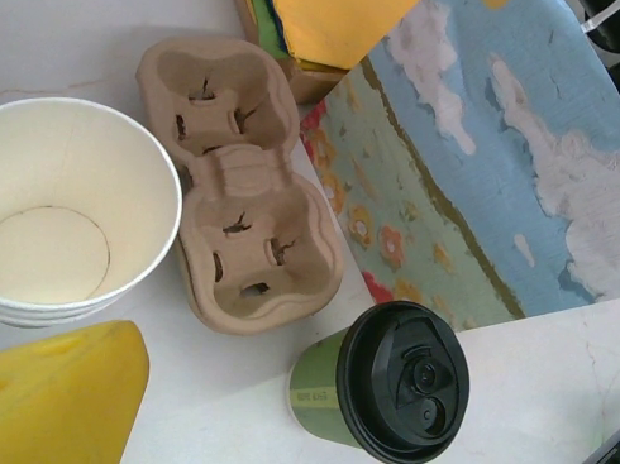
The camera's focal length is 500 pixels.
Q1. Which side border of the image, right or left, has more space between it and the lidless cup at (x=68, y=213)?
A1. Right.

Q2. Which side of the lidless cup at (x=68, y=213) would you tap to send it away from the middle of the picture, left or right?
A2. Right.

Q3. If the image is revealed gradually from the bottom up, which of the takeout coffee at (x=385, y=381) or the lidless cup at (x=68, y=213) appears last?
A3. The lidless cup.

